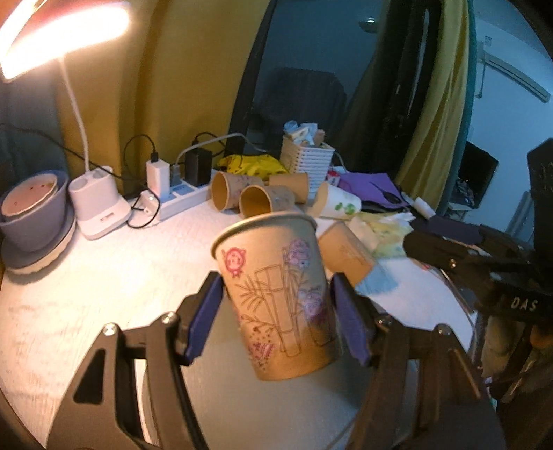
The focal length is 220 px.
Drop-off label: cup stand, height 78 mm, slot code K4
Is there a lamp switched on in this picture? Yes, a lamp at the upper left is glowing brightly.
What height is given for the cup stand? 78 mm
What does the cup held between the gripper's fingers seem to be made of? It seems to be made of paper.
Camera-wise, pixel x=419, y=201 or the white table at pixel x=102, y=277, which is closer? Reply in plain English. For pixel x=419, y=201 versus the white table at pixel x=102, y=277, closer to the camera is the white table at pixel x=102, y=277.
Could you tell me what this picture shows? A black robotic gripper holds a cup with pink flowers and bamboo printed on it above a white table, with more cups, a lit lamp, plugged-in chargers, a white basket and yellow curtains behind it.
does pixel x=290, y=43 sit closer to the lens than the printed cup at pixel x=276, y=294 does No.
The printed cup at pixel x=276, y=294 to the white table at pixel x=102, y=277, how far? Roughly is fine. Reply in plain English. A straight line from the printed cup at pixel x=276, y=294 to the white table at pixel x=102, y=277 would be 25 cm long.
